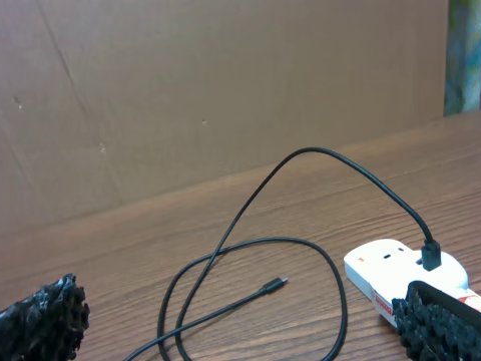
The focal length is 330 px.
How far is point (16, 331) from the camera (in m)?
0.067
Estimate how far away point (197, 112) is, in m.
0.584
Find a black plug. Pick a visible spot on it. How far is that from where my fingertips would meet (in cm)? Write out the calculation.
Where the fingertips would meet: pixel (246, 298), depth: about 9.5 cm
Black plug: pixel (432, 256), depth: about 25.0 cm
Forward = object depth - fingertip depth = 25.0 - 9.5 = 15.5 cm
Right of the fingertips: about 14.4 cm
Down from the fingertips: about 2.5 cm
Straight-line distance = sqrt(forward^2 + right^2 + down^2) = sqrt(15.5^2 + 14.4^2 + 2.5^2) = 21.3 cm
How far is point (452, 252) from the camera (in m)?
0.334
